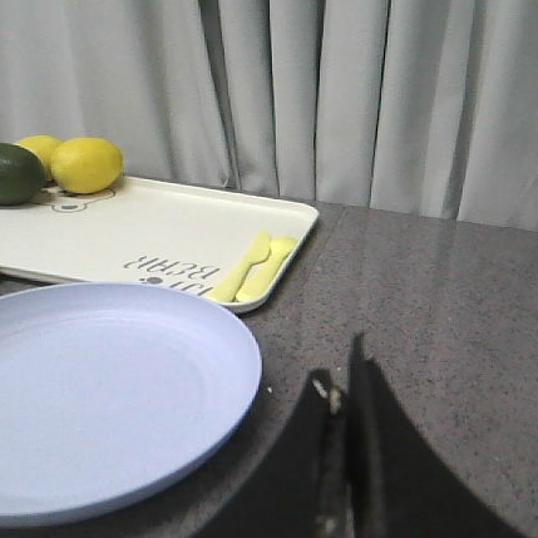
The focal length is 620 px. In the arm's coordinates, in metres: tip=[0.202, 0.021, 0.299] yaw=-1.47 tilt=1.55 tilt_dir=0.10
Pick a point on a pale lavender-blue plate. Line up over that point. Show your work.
Pale lavender-blue plate: at (68, 398)
Where the gripper would land: below the image
Offset right in the image ≈ -0.167 m
Offset up in the image ≈ 0.237 m
Image right, in the arm's axes = (cos(yaw), sin(yaw)) = (cos(-1.47), sin(-1.47)) = (0.101, -0.995)
Image up, in the arm's axes = (-sin(yaw), cos(yaw)) = (0.995, 0.101)
Move = offset right × image right + offset up × image up = -0.167 × (0.101, -0.995) + 0.237 × (0.995, 0.101) = (0.219, 0.190) m
Target = tip + move = (0.202, 0.021) + (0.219, 0.190) = (0.421, 0.211) m
Distance to move = √(0.219² + 0.190²) = 0.290 m
Lined up already (within 0.02 m)? 0.290 ≥ 0.02, so no
